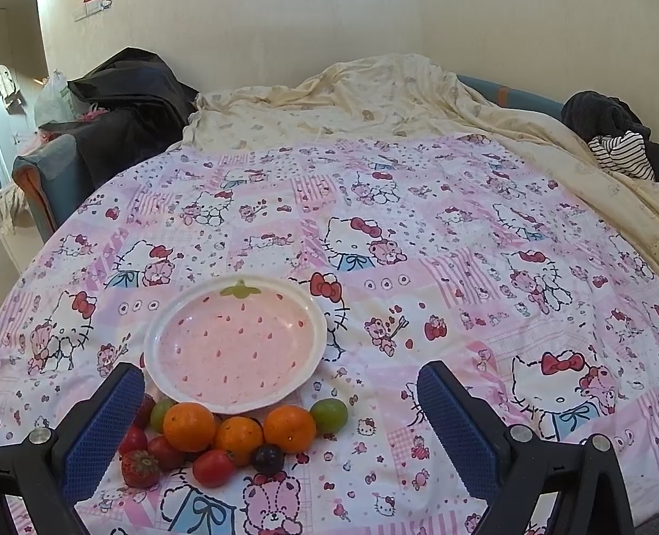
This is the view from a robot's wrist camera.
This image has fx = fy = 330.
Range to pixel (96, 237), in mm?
Roughly 461 mm.
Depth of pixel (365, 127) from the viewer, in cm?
Roughly 110 cm.
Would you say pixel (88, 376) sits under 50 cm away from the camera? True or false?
True.
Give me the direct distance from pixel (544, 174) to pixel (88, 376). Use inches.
Roughly 39 in.
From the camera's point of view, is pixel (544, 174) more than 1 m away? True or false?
False.
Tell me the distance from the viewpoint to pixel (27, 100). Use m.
Roughly 1.87 m.
